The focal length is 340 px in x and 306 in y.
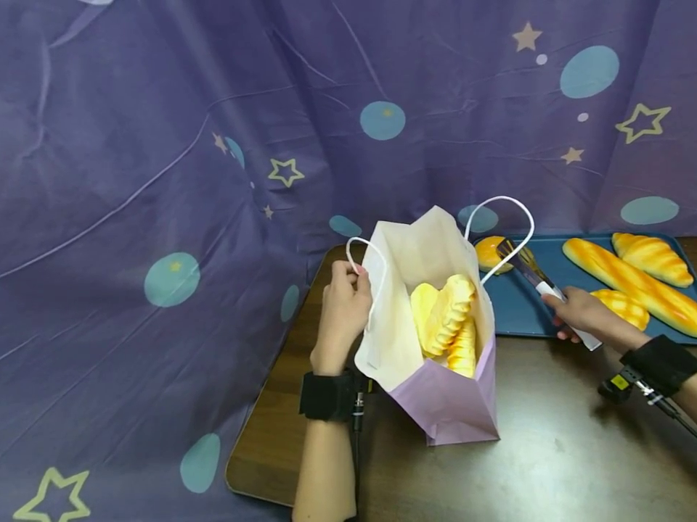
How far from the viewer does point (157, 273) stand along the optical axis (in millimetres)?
391

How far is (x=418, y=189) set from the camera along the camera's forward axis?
0.695 meters

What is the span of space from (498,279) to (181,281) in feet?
1.821

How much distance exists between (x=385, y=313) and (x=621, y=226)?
1.749 feet

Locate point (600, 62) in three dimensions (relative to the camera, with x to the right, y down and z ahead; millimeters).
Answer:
(340, -298, 426)

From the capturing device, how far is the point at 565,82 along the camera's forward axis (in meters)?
0.452

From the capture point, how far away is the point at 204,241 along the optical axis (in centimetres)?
45.5

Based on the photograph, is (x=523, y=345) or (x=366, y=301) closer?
(x=366, y=301)

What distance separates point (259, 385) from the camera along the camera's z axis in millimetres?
668

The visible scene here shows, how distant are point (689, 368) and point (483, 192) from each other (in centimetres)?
44.0

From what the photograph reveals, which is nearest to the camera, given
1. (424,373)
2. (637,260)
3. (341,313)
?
(424,373)

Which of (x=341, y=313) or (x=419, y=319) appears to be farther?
(x=419, y=319)

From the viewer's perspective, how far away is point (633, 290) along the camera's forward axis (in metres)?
0.528

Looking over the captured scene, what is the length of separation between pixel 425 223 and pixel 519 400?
1.121 feet

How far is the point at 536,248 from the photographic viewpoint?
0.697 meters

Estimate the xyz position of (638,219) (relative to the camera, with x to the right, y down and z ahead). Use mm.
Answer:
(561, -90, 604)

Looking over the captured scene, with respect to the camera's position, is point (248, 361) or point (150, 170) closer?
point (150, 170)

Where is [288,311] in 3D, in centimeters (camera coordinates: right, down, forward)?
(-12.1, 11.5, 71.2)

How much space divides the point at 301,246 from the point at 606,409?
0.676 metres

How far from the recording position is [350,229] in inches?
33.28

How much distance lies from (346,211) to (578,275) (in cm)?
50.4

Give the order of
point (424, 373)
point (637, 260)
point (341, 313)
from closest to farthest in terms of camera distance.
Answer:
point (424, 373) < point (341, 313) < point (637, 260)

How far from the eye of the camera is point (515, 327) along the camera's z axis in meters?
0.587
